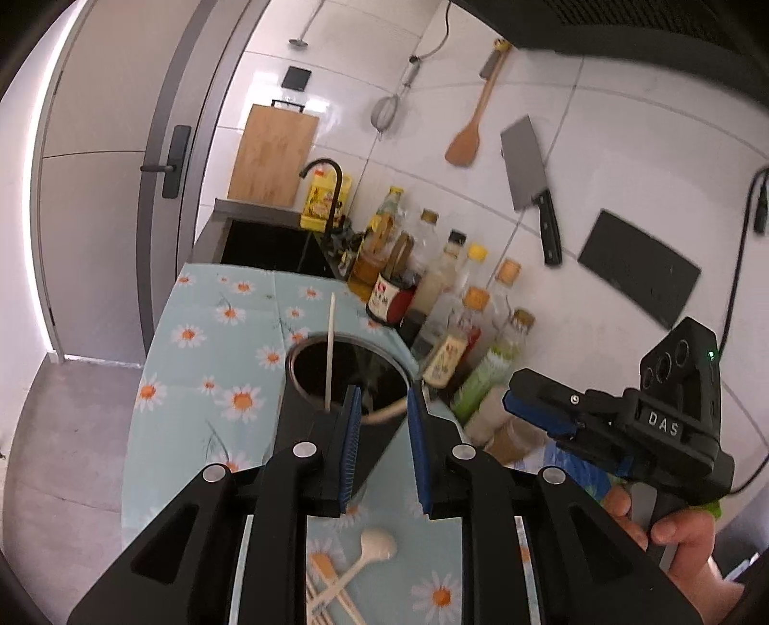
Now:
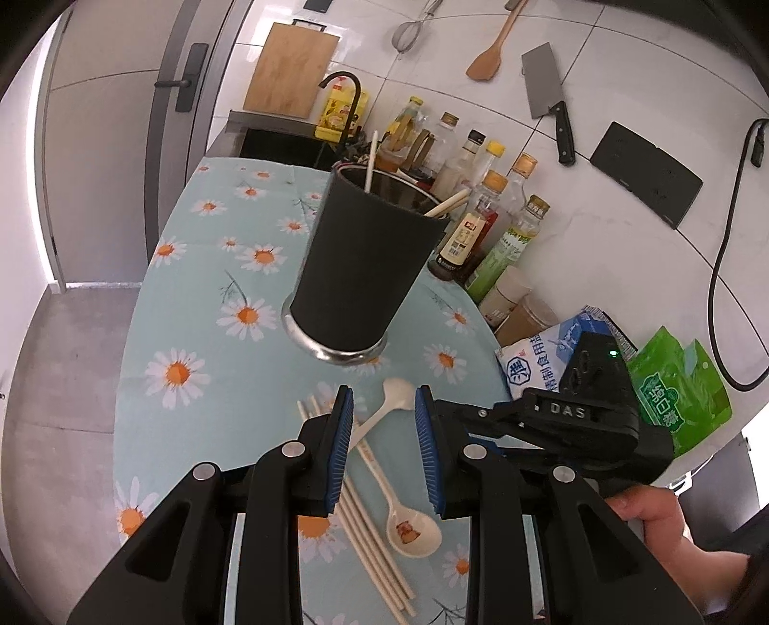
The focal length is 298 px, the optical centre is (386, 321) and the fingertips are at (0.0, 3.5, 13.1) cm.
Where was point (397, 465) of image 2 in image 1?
[374, 607]
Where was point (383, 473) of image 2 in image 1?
[361, 617]
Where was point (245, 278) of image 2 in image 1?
[226, 428]
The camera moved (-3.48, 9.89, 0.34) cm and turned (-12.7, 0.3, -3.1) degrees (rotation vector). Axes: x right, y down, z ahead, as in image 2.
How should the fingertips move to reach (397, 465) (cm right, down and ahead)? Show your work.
In image 1: (374, 607)
Lens distortion: too large to triangulate
Estimated depth ≈ 23.7 cm
Right of the camera ≈ 0.9 cm
Down from the camera ≈ 12.4 cm
From the fingertips = (right, down, depth) − fingertips = (0.9, 12.4, 23.7) − (0.0, 3.5, 13.1) = (0.9, 8.9, 10.6) cm
Between the fingers? no
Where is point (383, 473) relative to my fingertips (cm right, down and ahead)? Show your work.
In image 1: (361, 617)
Lens distortion: too large to triangulate
Estimated depth ≈ 21.8 cm
Right of the camera ≈ -0.3 cm
Down from the camera ≈ 12.3 cm
From the fingertips = (right, down, depth) − fingertips = (-0.3, 12.3, 21.8) − (0.0, 3.5, 13.1) = (-0.3, 8.8, 8.7) cm
Between the fingers? no
